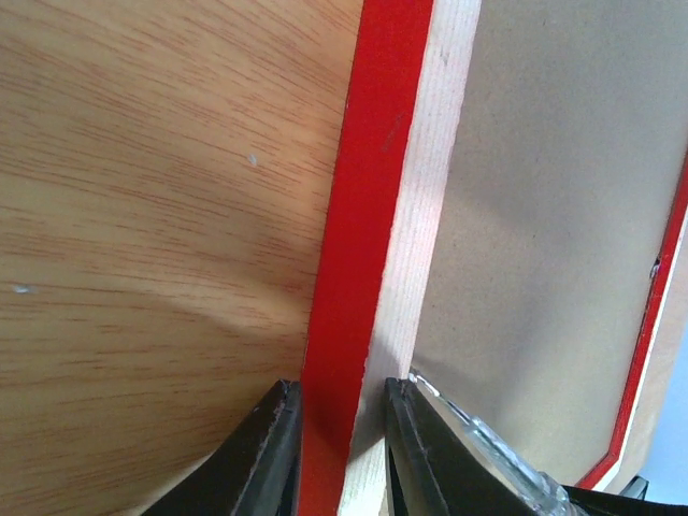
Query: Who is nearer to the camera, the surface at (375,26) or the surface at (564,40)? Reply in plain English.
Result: The surface at (375,26) is closer.
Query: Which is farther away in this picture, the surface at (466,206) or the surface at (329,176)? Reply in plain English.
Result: It would be the surface at (466,206).
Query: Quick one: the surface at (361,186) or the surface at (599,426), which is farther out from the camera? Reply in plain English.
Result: The surface at (599,426) is more distant.
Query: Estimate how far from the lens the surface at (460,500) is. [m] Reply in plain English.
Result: 0.052 meters from the camera.
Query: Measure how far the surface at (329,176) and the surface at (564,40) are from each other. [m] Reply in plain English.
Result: Somewhere around 0.103 meters.
